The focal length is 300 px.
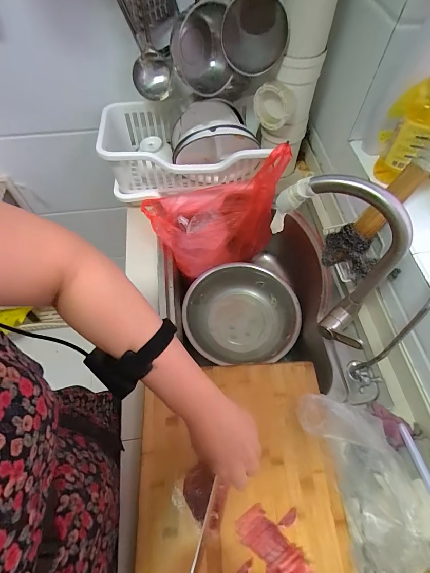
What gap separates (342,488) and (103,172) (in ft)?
3.491

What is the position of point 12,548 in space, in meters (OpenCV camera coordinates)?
(-0.141, 0.182, 0.208)

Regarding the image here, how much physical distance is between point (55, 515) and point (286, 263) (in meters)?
0.834

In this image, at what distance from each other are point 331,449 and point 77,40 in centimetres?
104.2

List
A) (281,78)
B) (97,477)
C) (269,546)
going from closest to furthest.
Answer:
1. (97,477)
2. (269,546)
3. (281,78)

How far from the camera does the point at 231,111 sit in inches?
27.58

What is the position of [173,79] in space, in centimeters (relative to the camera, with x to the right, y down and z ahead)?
(-9.3, -46.8, 66.9)

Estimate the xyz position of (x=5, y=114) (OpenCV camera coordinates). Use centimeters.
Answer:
(-55.9, -45.9, 79.6)

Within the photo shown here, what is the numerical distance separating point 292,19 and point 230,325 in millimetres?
704

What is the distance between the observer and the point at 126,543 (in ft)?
1.477

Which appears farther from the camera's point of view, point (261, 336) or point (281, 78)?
point (261, 336)

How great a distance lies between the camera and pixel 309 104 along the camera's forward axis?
2.371ft

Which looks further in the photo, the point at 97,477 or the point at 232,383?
the point at 232,383

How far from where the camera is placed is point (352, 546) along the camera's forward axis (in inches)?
17.71

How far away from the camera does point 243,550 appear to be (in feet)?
1.437

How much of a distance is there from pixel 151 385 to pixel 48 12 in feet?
2.691

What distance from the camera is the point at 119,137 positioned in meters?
0.858

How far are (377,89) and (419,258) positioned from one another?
362 mm

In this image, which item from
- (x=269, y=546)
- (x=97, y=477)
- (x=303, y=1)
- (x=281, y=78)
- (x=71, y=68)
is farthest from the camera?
(x=71, y=68)

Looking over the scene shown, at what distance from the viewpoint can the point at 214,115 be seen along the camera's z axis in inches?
28.18

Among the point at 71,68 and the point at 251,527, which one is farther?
the point at 71,68

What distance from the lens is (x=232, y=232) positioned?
2.570 feet

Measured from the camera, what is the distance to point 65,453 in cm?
35.0
